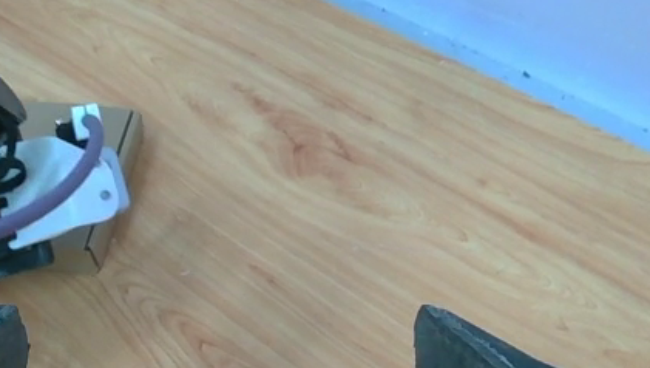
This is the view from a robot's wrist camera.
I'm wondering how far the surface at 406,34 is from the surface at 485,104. 0.102 meters
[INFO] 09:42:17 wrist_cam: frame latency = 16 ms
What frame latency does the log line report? The log line reports a frame latency of 16 ms.
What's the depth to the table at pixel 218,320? 0.455 meters
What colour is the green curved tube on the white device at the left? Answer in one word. Purple
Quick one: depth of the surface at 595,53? 0.562 meters
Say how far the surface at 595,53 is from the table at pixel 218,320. 0.358 meters
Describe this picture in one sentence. A light wood-grain surface fills most of the view, with a brown box and a white device with a purple tube at the left, a pale blue strip at the top right, and dark gripper tips at the bottom edge.
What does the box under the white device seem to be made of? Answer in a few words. Brown cardboard
